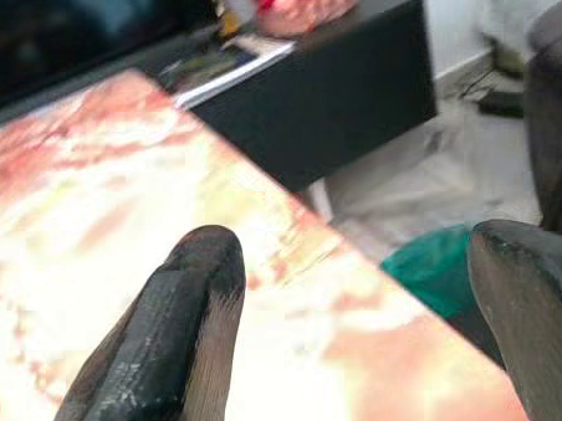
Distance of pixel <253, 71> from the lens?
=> From where the picture was taken, pixel <253, 71> is about 112 centimeters away.
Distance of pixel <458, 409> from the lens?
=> From where the picture was taken, pixel <458, 409> is about 20 centimeters away.
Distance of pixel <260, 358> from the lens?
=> From where the picture was taken, pixel <260, 358> is about 25 centimeters away.
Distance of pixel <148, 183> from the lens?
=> From where the picture was taken, pixel <148, 183> is about 44 centimeters away.
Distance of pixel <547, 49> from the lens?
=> From where the picture was taken, pixel <547, 49> is about 88 centimeters away.
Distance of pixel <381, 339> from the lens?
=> From where the picture was taken, pixel <381, 339> is about 23 centimeters away.
